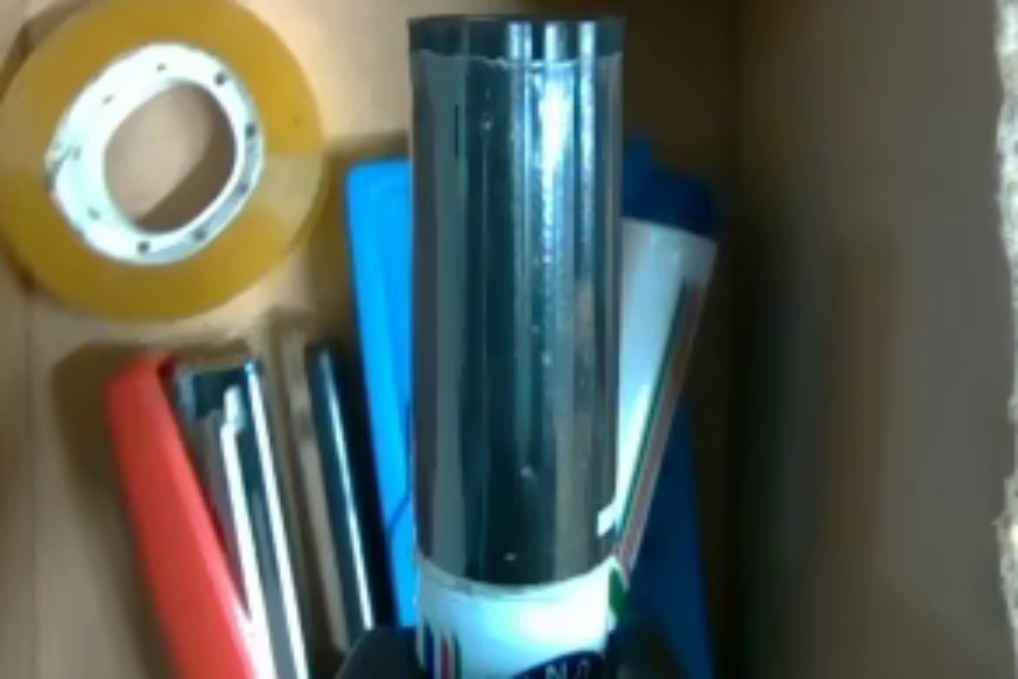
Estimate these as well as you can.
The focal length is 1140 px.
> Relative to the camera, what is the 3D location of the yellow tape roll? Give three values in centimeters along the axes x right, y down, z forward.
[-5.5, -4.1, 18.7]
